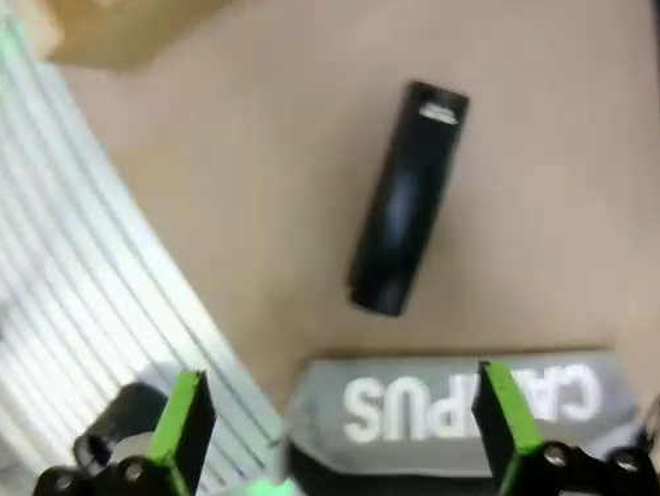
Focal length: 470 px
Find the real distance, not the image one, between the point at (602, 149) and the black stapler seen at (409, 197). Tell me briefly. The point at (602, 149) and the black stapler seen at (409, 197) are 5.0 inches apart.
Would you say the black stapler seen at (409, 197) is behind the point at (171, 474), depth-wise, from the camera's view? Yes
Estimate the camera's range to the point at (602, 339). Tell me briefly. The camera is separated from the point at (602, 339) by 10.5 inches.
Using depth, how far is the point at (602, 339) from the point at (12, 231)? Tell me briefly. Between the point at (602, 339) and the point at (12, 231), the distance is 21.9 inches.
